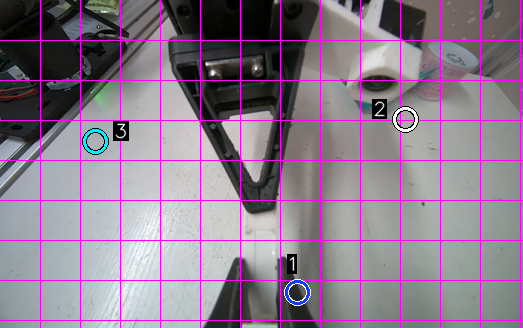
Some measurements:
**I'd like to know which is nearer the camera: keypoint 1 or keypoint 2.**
keypoint 1

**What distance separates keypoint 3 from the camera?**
~218 millimetres

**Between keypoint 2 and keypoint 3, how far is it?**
~440 millimetres

